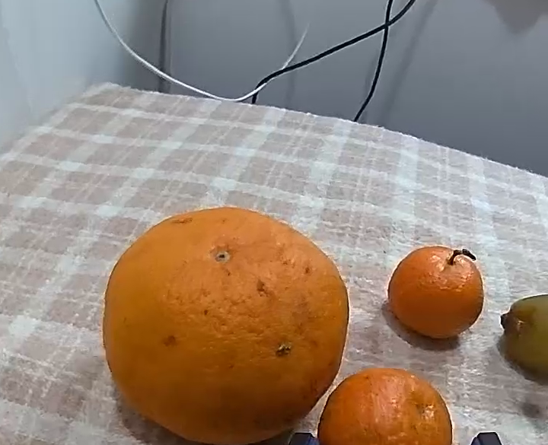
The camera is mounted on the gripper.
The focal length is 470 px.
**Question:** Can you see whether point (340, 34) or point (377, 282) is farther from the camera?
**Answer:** Point (340, 34)

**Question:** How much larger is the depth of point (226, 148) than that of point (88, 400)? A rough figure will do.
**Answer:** ~15 cm

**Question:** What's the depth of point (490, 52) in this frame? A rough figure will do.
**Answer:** ~42 cm

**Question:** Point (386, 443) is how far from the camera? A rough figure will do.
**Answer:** ~10 cm

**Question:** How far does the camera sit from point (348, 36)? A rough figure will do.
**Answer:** ~46 cm

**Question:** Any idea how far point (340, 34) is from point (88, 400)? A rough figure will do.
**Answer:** ~42 cm

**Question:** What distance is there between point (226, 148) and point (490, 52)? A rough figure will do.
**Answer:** ~31 cm

